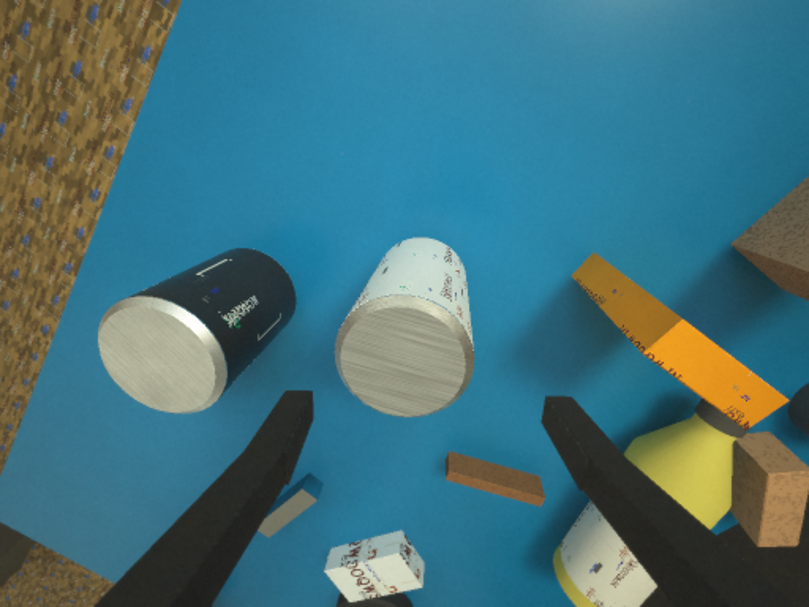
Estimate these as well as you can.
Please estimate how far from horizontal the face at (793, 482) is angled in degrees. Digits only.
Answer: 0
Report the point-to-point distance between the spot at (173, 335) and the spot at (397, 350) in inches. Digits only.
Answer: 4.7
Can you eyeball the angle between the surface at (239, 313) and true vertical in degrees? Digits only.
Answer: 0
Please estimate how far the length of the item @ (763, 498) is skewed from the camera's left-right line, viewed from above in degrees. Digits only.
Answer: 77
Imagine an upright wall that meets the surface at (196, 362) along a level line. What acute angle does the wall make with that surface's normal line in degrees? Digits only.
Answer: 0
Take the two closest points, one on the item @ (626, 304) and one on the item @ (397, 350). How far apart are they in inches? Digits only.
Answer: 2.9
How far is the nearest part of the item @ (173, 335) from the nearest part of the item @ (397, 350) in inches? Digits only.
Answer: 2.6
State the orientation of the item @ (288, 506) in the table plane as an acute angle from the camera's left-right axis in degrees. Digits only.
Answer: 47
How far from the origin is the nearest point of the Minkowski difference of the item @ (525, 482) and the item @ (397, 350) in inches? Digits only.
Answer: 5.2
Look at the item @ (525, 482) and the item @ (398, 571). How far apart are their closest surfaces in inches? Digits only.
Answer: 4.2
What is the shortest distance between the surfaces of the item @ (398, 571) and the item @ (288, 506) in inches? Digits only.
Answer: 2.5
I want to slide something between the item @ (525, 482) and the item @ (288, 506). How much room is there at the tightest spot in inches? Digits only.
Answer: 5.0
